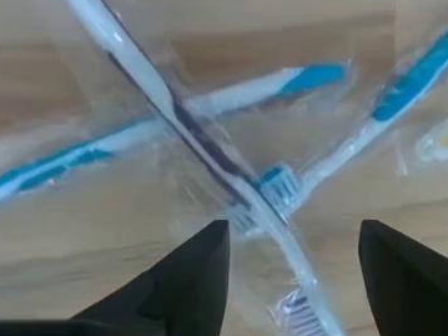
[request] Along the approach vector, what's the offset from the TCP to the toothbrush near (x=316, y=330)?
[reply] 0.039 m
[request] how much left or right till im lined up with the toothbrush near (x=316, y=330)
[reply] 0.011 m to the right
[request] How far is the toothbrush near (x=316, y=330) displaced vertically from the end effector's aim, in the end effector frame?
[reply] 0.069 m down
